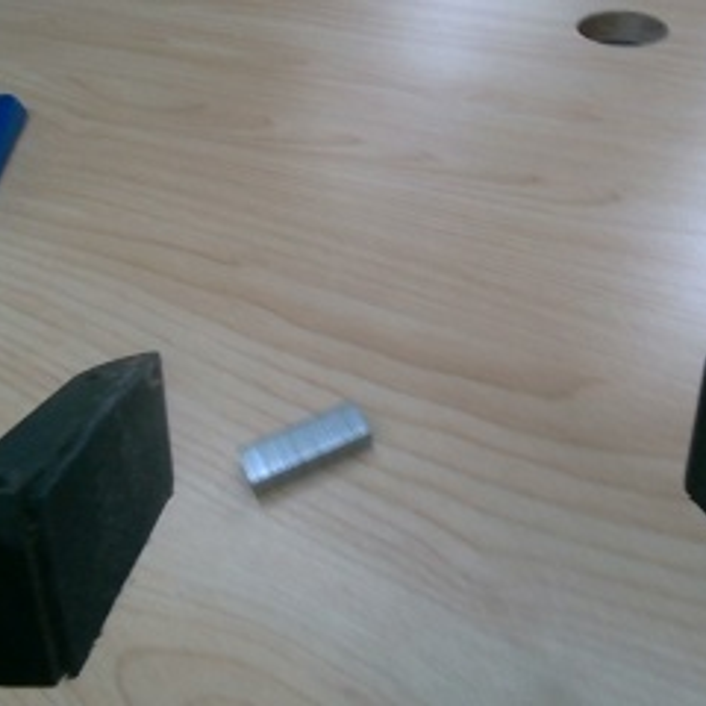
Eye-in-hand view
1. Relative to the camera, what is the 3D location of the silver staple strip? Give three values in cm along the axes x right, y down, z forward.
(-1.5, 2.4, 18.0)
